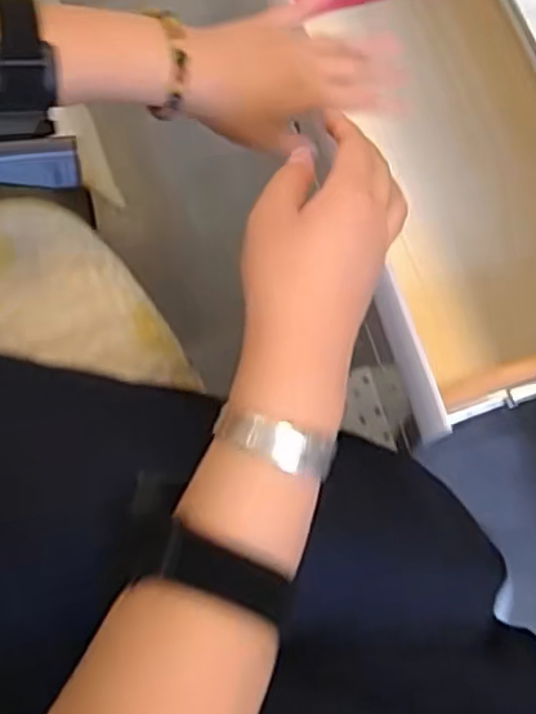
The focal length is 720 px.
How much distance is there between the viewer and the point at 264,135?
1.427 ft

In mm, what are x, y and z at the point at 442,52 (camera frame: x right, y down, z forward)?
(178, -312, 678)

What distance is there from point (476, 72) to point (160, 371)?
420 millimetres

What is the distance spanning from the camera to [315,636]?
403mm

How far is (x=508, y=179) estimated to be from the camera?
0.653 metres

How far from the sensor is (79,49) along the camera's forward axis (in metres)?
0.369

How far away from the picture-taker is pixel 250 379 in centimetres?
29.9

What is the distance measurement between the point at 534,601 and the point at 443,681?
0.550 metres

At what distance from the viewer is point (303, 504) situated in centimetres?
30.2

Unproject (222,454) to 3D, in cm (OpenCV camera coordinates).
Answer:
(-1.5, 3.4, 29.5)

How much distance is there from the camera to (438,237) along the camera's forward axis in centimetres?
65.3

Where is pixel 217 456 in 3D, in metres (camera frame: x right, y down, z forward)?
(-0.017, 0.035, 0.296)

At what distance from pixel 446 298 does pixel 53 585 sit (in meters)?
0.391

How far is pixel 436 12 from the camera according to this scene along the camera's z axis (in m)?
0.676

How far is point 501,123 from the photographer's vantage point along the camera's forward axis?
662 mm
